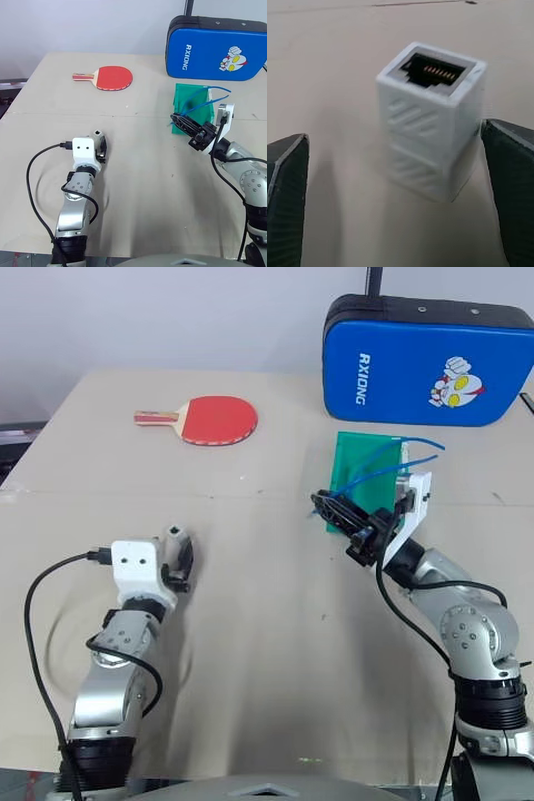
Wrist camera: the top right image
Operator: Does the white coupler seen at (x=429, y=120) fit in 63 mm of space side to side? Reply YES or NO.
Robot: YES
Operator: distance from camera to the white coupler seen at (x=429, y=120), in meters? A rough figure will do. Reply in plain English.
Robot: From the lens, the white coupler seen at (x=429, y=120) is about 0.09 m away.
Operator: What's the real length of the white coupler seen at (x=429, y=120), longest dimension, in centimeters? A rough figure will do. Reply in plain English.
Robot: The length of the white coupler seen at (x=429, y=120) is about 4 cm.
